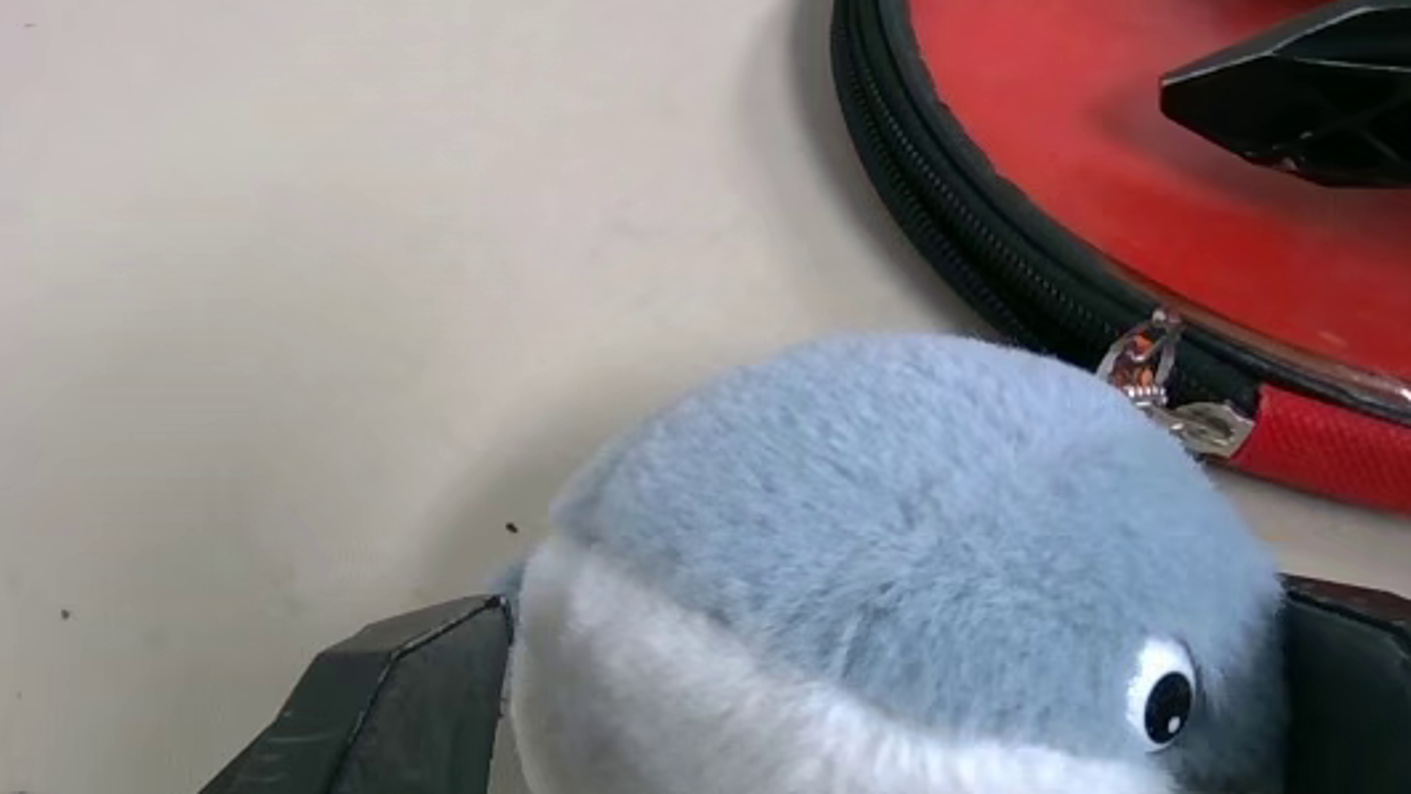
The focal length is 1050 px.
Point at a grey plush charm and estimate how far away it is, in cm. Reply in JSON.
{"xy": [901, 707], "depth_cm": 8.0}
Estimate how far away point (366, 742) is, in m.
0.070
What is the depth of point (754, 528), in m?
0.086
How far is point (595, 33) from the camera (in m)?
0.204
